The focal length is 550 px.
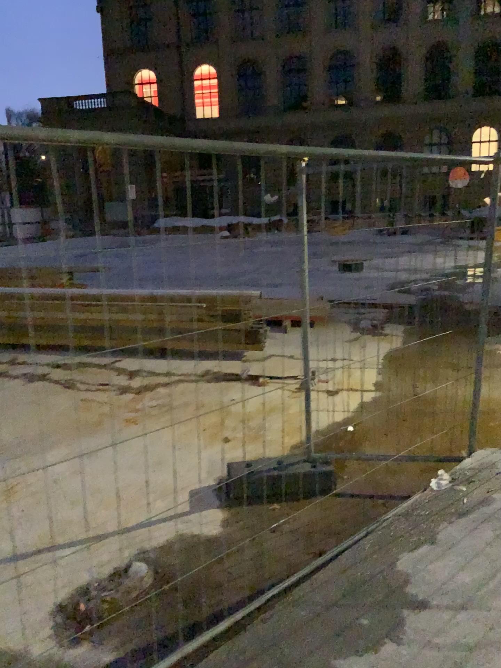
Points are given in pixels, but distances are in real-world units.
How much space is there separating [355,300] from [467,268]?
851mm

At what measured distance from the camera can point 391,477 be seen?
329cm

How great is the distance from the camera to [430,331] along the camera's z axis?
298 cm

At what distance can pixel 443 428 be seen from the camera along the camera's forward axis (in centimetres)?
326

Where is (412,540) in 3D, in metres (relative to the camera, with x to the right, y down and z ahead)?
(0.75, 0.98, 2.55)

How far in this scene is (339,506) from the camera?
3.06 meters

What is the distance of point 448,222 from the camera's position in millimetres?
2887

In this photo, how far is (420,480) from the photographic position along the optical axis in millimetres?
3262

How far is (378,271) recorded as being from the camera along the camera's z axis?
101 inches

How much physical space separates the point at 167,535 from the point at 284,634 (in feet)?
3.81

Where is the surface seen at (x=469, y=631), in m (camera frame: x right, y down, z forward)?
(0.80, 1.10, 2.00)

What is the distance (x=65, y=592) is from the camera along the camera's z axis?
8.41 feet

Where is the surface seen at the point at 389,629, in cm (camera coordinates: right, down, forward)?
(51, 111, 204)

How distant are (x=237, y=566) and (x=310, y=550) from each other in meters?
0.39

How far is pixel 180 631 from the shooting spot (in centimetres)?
230
